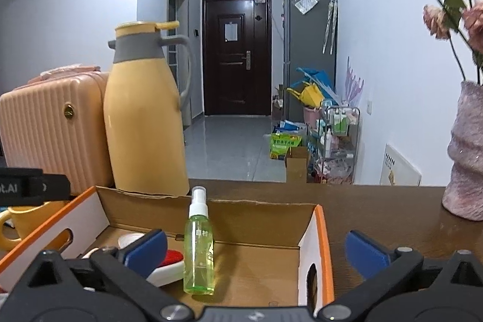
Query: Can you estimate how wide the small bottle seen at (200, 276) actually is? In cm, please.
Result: 3.1 cm.
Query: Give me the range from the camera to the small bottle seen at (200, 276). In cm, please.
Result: 26.1 cm.
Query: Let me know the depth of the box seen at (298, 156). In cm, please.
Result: 214.4 cm.
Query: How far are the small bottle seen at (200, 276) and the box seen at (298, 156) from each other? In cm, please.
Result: 193.1 cm.
